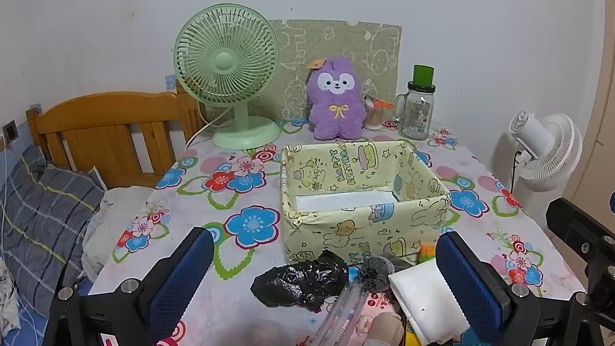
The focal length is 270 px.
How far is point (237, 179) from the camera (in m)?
0.484
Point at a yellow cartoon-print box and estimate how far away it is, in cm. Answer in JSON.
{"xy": [359, 222], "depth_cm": 27.0}
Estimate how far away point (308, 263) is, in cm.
26.5
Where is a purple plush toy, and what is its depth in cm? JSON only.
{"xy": [333, 99], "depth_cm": 62.8}
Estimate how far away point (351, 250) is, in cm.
29.4
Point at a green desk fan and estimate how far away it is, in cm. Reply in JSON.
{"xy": [228, 71], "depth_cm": 47.1}
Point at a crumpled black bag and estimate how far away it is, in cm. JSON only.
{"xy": [300, 283], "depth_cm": 25.0}
